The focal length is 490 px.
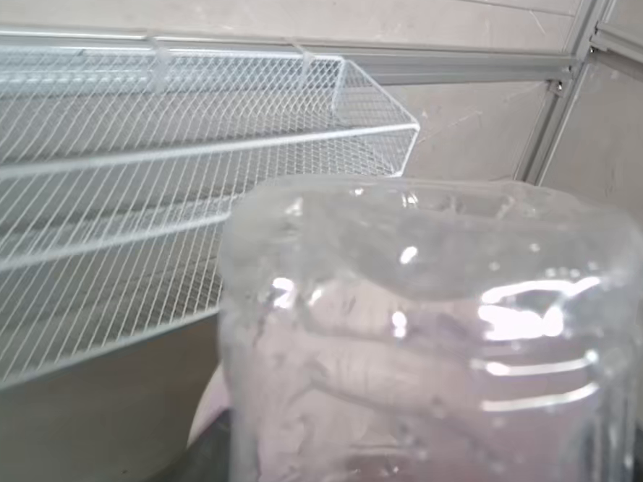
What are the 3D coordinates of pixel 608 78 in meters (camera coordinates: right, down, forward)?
(0.417, -0.218, 0.618)

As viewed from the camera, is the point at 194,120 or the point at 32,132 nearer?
the point at 32,132

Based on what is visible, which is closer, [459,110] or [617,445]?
[617,445]

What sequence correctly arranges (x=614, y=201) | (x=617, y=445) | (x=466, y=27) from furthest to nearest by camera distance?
(x=614, y=201) > (x=466, y=27) > (x=617, y=445)

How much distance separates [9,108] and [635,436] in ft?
1.12

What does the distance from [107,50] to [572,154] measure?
2.121ft

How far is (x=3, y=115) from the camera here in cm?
31.4

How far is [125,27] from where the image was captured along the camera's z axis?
0.34 m

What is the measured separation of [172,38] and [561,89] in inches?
22.22

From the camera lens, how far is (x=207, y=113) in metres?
0.38

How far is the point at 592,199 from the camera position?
2.258ft

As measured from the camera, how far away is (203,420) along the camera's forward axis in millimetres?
135

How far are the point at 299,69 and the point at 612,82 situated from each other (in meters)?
0.50

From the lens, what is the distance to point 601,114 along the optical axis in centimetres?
64.2

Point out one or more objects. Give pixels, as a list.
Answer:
- bottle (431,384)

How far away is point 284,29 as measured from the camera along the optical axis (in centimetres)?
39.5

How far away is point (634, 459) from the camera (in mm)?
75

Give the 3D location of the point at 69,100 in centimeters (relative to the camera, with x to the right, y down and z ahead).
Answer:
(-15.0, -8.4, 32.7)
